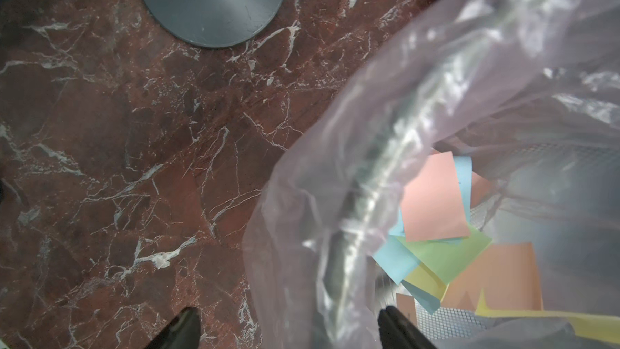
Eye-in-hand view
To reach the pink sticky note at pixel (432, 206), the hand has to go right.
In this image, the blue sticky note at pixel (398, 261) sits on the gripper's right.
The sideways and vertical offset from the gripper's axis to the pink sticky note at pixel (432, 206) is 138 mm to the right and 30 mm down.
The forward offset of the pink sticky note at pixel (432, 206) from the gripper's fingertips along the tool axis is 127 mm.
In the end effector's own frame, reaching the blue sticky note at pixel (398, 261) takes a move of 115 mm to the right, 91 mm down and 121 mm forward.
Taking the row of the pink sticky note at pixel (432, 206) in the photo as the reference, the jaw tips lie below it.
